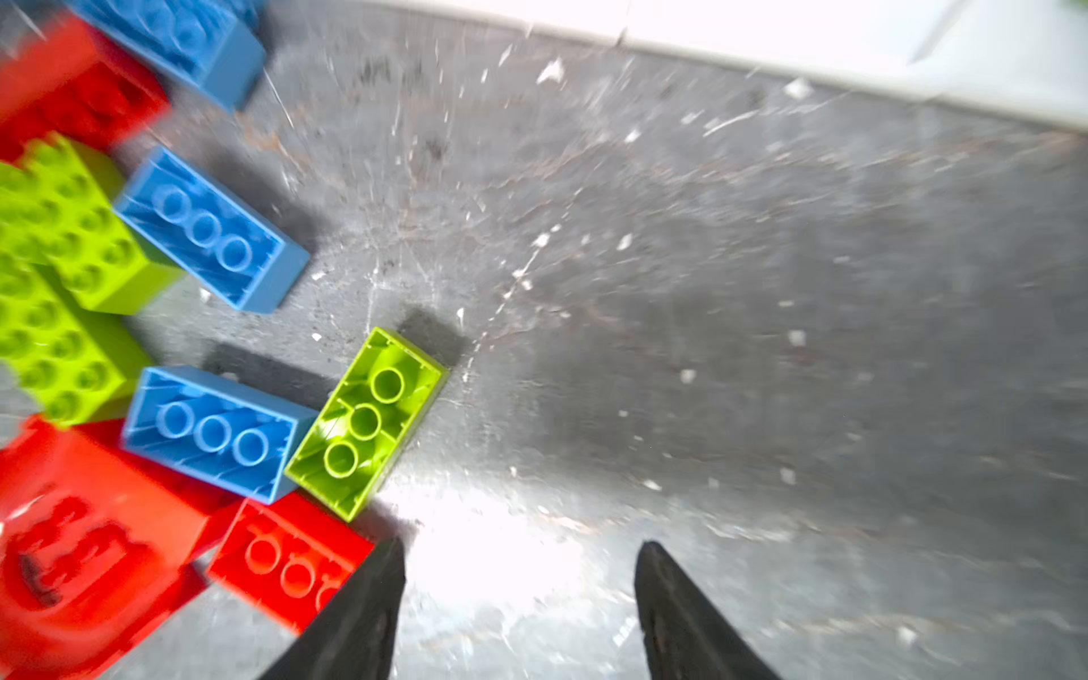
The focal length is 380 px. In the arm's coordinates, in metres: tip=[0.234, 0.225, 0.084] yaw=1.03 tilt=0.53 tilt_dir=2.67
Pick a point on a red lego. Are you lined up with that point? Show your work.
Red lego: pixel (289, 556)
Going straight down, the gripper lands at: (525, 473)
Gap right in the picture ~ -0.091 m
Gap up in the picture ~ -0.025 m
Picture right, in the arm's axes = (cos(yaw), sin(yaw)) = (cos(1.03), sin(1.03)) = (0.515, 0.857)
Picture up, in the arm's axes = (-sin(yaw), cos(yaw)) = (-0.857, 0.515)
Move = gap right * picture right + gap up * picture up = -0.091 * (0.515, 0.857) + (-0.025) * (-0.857, 0.515) = (-0.025, -0.091) m
Goal = tip + move = (0.234, 0.225) + (-0.025, -0.091) = (0.209, 0.134) m
Length of the move = sqrt((-0.025)**2 + (-0.091)**2) = 0.094 m
Lined up (within 0.02 m)? 0.094 >= 0.02, so no
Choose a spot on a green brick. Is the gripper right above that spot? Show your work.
Green brick: pixel (387, 390)
Going straight down, the gripper lands at: (525, 473)
Gap right in the picture ~ -0.055 m
Gap up in the picture ~ 0.036 m
Picture right, in the arm's axes = (cos(yaw), sin(yaw)) = (cos(1.03), sin(1.03)) = (0.515, 0.857)
Picture up, in the arm's axes = (-sin(yaw), cos(yaw)) = (-0.857, 0.515)
Move = gap right * picture right + gap up * picture up = -0.055 * (0.515, 0.857) + 0.036 * (-0.857, 0.515) = (-0.059, -0.029) m
Goal = tip + move = (0.234, 0.225) + (-0.059, -0.029) = (0.175, 0.196) m
Length of the move = sqrt((-0.059)**2 + (-0.029)**2) = 0.066 m
Lined up (within 0.02 m)? 0.066 >= 0.02, so no
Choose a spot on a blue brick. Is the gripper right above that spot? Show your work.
Blue brick: pixel (228, 246)
Going straight down, the gripper lands at: (525, 473)
Gap right in the picture ~ -0.120 m
Gap up in the picture ~ 0.090 m
Picture right, in the arm's axes = (cos(yaw), sin(yaw)) = (cos(1.03), sin(1.03)) = (0.515, 0.857)
Picture up, in the arm's axes = (-sin(yaw), cos(yaw)) = (-0.857, 0.515)
Move = gap right * picture right + gap up * picture up = -0.120 * (0.515, 0.857) + 0.090 * (-0.857, 0.515) = (-0.139, -0.056) m
Goal = tip + move = (0.234, 0.225) + (-0.139, -0.056) = (0.095, 0.169) m
Length of the move = sqrt((-0.139)**2 + (-0.056)**2) = 0.150 m
Lined up (within 0.02 m)? 0.150 >= 0.02, so no
